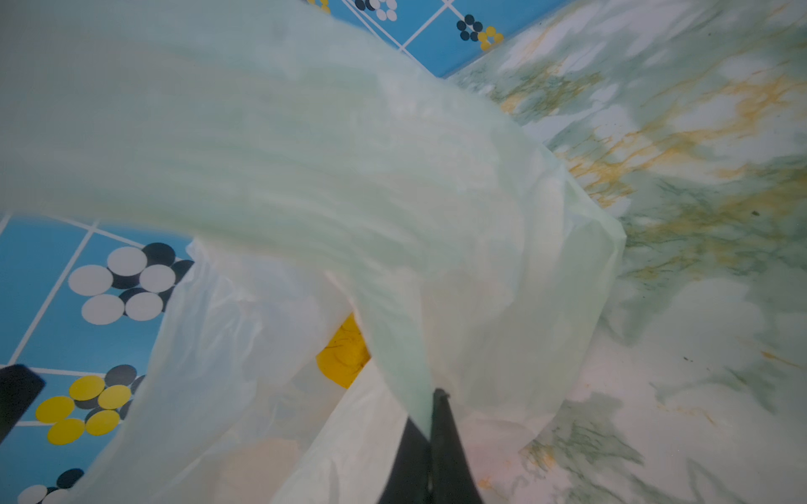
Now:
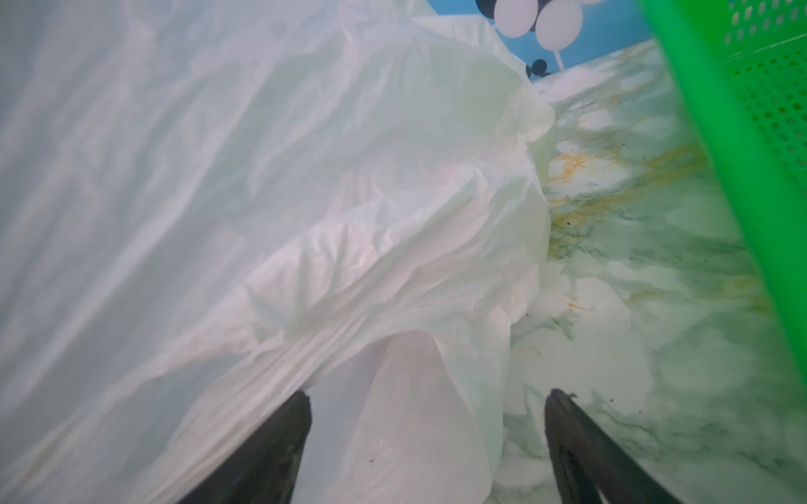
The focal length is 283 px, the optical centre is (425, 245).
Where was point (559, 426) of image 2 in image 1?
on the gripper
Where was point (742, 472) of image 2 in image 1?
out of view
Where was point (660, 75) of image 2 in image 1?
out of view
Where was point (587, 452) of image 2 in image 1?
on the gripper
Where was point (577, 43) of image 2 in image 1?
out of view
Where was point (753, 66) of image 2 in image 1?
out of view
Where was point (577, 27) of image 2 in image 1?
out of view
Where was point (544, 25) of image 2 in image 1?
out of view
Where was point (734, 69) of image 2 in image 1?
out of view
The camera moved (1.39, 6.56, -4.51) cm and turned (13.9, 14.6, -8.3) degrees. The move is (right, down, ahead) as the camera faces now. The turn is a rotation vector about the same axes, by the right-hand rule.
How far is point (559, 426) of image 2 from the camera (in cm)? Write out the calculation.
In image 1: it moves with the camera, so can't triangulate
Estimated depth ≈ 8.3 cm
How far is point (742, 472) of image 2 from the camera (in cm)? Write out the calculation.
In image 1: out of view, so can't triangulate
Estimated depth ≈ 12.3 cm
